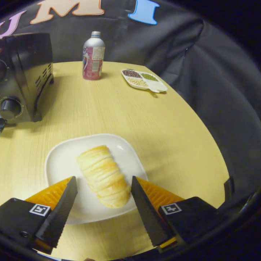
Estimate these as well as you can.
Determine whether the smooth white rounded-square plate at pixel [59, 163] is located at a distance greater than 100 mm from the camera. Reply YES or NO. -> YES.
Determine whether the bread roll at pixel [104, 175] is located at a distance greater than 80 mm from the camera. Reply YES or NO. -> YES.
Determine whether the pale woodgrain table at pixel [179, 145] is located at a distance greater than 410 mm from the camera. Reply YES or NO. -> NO.
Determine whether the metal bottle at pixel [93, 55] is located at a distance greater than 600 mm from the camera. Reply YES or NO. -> NO.
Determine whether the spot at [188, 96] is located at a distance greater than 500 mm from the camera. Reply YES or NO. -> YES.
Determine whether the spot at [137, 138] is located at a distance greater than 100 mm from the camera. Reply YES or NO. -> YES.
